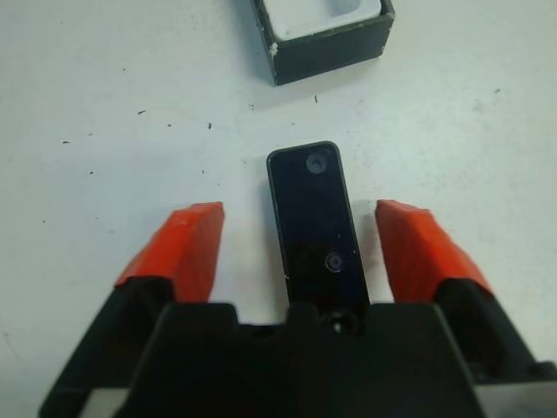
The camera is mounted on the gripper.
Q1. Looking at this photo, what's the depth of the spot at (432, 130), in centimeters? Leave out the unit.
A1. 12.2

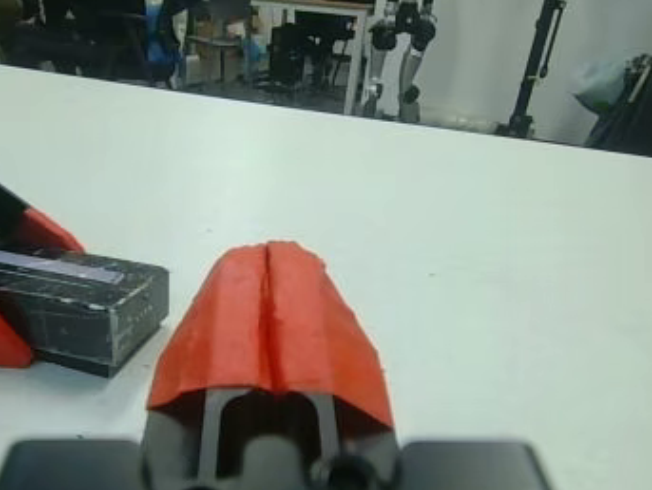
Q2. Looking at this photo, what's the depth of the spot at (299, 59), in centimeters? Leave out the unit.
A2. 341.6

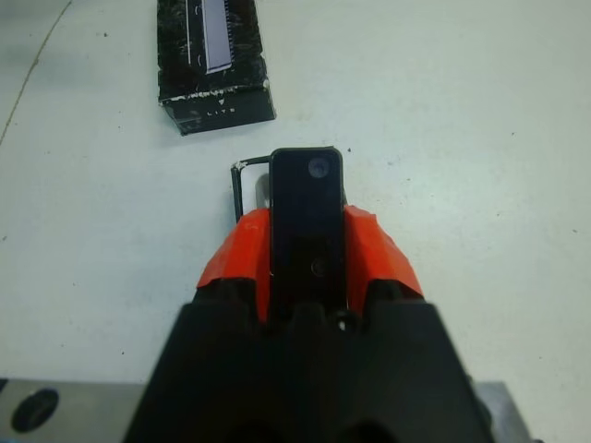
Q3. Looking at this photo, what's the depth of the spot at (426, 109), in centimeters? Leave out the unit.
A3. 15.6

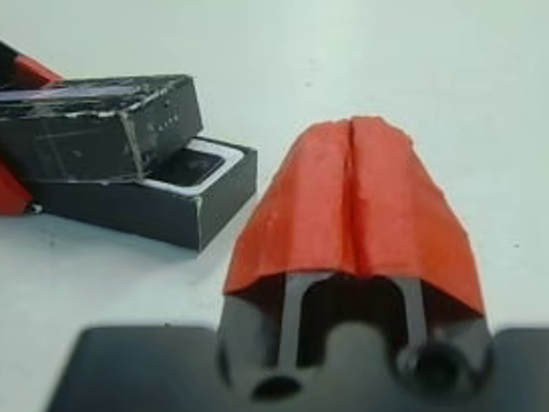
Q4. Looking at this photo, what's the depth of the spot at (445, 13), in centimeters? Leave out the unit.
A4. 43.2

